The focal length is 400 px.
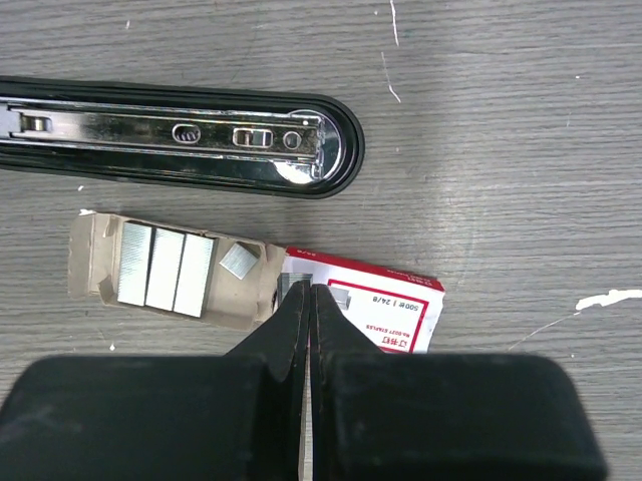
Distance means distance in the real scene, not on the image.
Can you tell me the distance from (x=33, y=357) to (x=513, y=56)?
25.3 cm

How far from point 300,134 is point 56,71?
107mm

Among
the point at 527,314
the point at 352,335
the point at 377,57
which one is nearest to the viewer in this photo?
the point at 352,335

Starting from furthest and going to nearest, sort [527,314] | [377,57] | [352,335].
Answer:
[527,314]
[377,57]
[352,335]

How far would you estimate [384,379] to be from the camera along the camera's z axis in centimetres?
3.3

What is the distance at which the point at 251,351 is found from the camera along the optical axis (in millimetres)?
82

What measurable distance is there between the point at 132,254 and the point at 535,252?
174 mm

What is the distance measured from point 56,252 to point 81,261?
1.2 cm

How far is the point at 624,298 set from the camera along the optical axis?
0.173 m

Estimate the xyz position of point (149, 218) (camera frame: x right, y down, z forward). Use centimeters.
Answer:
(-7.3, -1.2, 17.3)

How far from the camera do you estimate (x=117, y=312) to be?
0.601 ft

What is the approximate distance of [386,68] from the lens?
0.512 ft

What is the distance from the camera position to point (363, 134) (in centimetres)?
16.0

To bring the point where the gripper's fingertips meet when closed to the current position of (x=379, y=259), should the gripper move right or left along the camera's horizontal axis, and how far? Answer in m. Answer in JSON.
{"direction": "right", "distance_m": 0.030}

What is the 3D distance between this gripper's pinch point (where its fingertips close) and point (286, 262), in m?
0.018

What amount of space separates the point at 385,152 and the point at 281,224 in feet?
0.175

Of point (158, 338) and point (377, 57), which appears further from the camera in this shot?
point (158, 338)

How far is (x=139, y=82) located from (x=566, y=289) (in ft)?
0.666

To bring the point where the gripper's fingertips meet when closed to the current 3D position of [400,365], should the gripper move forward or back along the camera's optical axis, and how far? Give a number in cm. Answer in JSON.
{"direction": "back", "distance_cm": 11.5}

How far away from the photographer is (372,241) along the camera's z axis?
171 mm

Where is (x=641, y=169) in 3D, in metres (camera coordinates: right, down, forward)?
(0.134, -0.031, 0.161)

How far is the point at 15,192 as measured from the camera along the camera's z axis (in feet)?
0.567

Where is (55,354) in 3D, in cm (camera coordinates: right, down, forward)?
(-12.6, 5.3, 18.9)

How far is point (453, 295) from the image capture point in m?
0.175

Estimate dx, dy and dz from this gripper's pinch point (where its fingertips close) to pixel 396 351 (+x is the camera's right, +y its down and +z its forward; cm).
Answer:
(3.7, 2.8, 2.0)

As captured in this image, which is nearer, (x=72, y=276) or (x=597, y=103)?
(x=597, y=103)

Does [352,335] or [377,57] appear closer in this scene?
[352,335]
